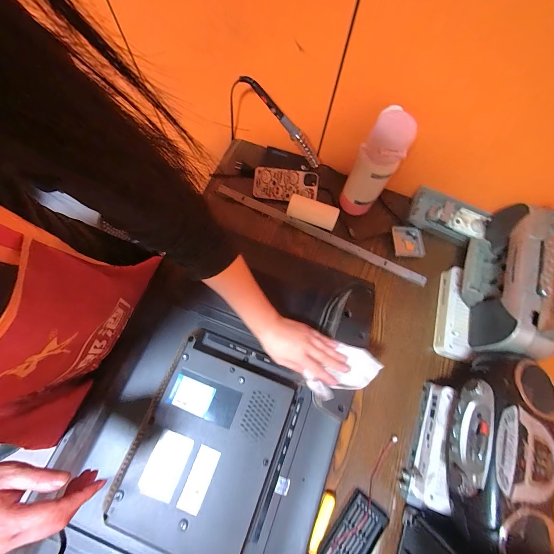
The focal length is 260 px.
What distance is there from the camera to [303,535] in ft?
1.272

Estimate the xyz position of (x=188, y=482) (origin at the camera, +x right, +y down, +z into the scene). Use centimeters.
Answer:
(-12.9, 30.1, 38.4)

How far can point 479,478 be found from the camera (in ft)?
1.102

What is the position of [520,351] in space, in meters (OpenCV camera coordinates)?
(0.372, 0.114, 0.401)

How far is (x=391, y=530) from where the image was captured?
426 millimetres

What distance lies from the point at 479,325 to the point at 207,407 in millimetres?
605

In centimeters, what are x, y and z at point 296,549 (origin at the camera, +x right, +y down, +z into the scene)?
(2.8, 39.6, 38.1)

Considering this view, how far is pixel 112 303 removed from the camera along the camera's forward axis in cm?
36.5

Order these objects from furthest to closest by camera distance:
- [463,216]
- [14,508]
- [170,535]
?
[463,216], [170,535], [14,508]

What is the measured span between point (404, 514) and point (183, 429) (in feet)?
1.233

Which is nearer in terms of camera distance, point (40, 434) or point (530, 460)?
point (530, 460)

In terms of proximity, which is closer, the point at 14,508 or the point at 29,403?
the point at 14,508

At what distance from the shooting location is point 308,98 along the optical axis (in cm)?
53.9

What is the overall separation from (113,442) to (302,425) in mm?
314

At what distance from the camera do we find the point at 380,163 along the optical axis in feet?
1.443

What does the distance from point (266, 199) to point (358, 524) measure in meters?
0.619

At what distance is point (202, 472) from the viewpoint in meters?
0.386

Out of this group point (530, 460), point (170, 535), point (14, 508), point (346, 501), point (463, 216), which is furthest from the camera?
point (463, 216)

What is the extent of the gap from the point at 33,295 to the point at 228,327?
0.307m

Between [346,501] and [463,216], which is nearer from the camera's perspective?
[346,501]

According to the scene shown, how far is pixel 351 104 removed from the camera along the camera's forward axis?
0.494 m

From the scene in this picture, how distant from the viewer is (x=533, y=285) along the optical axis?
404 millimetres

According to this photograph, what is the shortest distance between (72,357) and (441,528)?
575 mm
